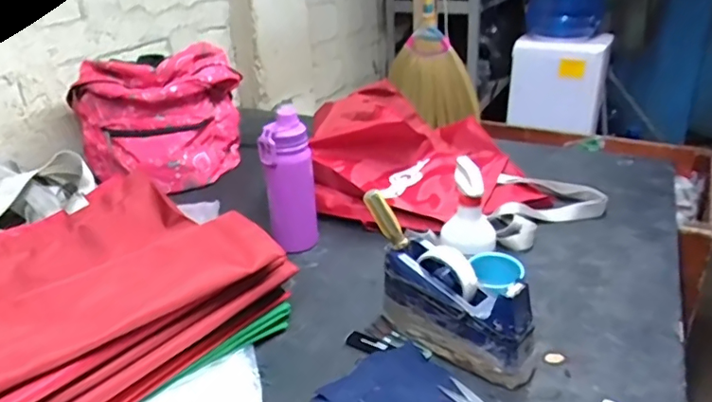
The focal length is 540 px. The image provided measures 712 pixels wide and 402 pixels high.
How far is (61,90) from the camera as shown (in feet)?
3.923

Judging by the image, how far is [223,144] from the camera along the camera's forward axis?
121.1 centimetres

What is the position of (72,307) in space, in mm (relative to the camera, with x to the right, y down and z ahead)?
(-302, 113, 577)

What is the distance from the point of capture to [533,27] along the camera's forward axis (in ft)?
6.432

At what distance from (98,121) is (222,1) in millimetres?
652

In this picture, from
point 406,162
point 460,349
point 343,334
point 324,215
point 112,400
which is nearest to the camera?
point 112,400

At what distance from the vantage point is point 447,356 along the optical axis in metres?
0.671

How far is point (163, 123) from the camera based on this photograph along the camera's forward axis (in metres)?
1.073

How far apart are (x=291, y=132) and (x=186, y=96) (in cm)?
34.9

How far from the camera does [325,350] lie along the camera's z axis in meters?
0.711

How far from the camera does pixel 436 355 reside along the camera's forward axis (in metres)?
0.677

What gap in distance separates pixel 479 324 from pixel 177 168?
2.392 feet

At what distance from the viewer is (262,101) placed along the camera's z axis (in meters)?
1.705

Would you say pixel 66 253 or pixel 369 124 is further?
pixel 369 124

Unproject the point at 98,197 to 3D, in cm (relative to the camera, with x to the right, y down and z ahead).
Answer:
(-39.5, -0.5, 83.1)

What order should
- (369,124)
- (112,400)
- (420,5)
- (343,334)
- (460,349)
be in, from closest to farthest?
(112,400)
(460,349)
(343,334)
(369,124)
(420,5)

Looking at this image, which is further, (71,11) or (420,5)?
(420,5)

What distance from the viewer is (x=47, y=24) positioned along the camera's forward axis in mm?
1150

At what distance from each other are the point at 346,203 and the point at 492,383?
44.8 cm

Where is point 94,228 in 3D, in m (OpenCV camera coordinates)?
(-0.381, 0.041, 0.789)

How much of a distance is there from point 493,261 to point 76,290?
0.515 m

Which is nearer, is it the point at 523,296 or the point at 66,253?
the point at 523,296

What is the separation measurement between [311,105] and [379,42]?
2.037ft
